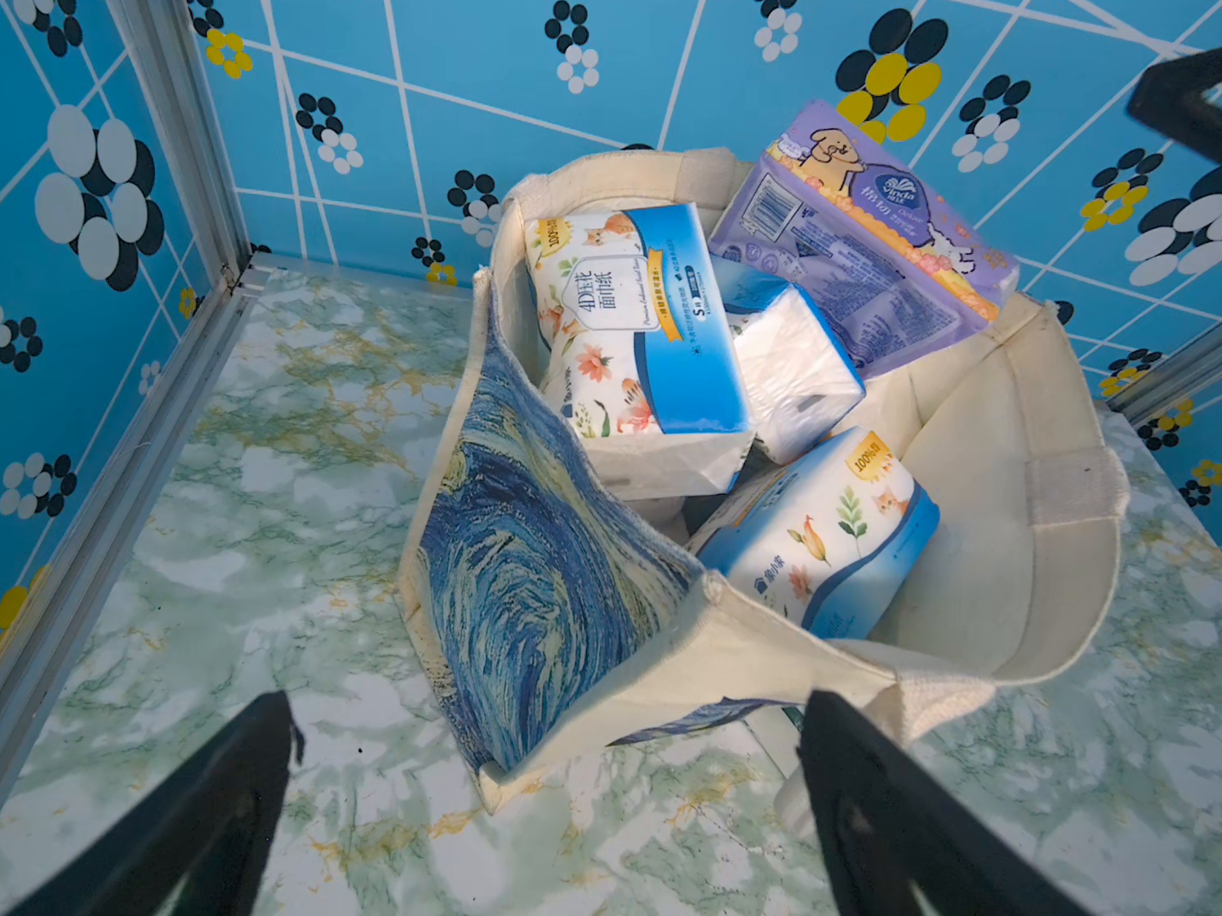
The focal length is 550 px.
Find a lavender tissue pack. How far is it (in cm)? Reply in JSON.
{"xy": [833, 221], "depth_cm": 28.1}
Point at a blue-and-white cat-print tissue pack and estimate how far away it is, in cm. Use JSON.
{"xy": [643, 384], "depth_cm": 23.1}
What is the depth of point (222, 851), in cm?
8.0
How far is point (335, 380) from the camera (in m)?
0.531
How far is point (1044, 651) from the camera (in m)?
0.214
